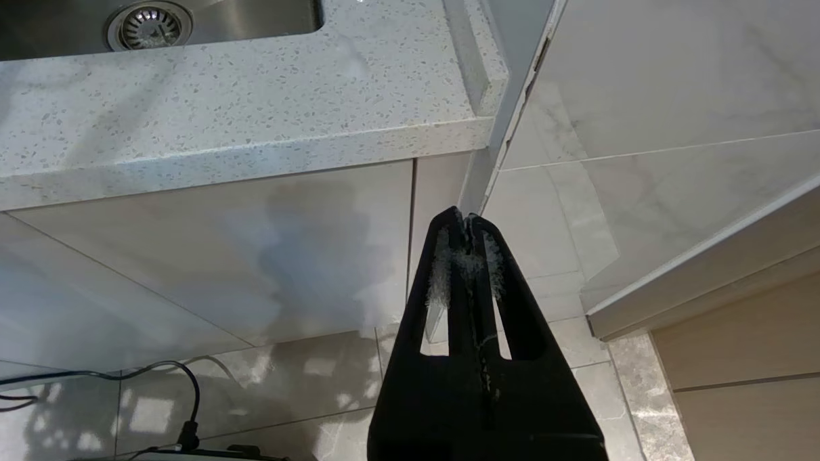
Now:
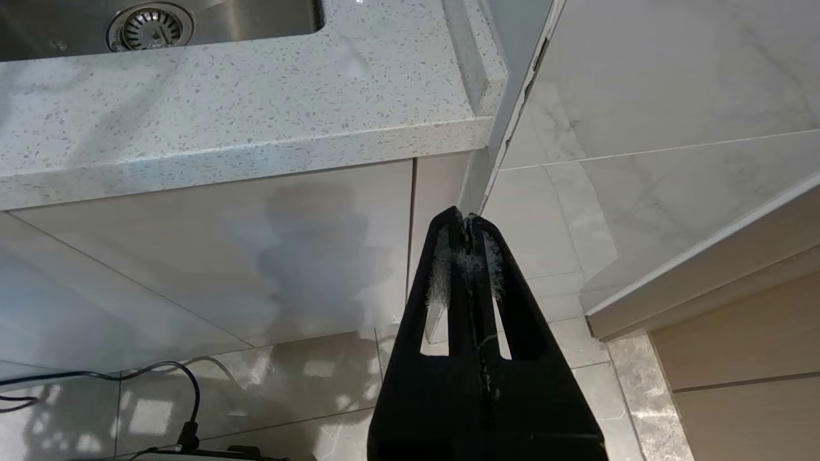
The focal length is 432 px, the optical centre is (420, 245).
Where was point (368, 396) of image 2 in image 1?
[368, 395]
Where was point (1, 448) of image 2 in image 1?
[2, 447]
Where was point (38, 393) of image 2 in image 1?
[39, 392]
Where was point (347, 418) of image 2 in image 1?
[347, 417]
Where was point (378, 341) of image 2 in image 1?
[379, 340]
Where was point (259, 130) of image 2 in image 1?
[258, 130]
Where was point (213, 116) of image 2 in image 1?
[212, 116]
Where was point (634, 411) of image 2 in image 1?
[635, 410]
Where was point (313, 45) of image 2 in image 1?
[312, 44]
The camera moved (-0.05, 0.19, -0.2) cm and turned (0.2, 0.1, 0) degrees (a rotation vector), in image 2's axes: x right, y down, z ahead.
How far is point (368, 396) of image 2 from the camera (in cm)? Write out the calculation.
Same point in image 1: (368, 395)
Lens distortion: small
Without the rotation = (368, 395) rotated by (-0.2, -0.1, 0) degrees = (367, 397)
Disparity in x = 367 - 368 = -1 px, too small to triangulate
Depth by eye ~ 95.6 cm
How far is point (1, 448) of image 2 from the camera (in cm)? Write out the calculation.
Same point in image 1: (2, 447)
Lens distortion: small
Without the rotation = (2, 447) rotated by (-0.2, -0.1, 0) degrees = (0, 449)
Disparity in x = 0 - 1 = -1 px, too small to triangulate
Depth by eye ~ 85.8 cm
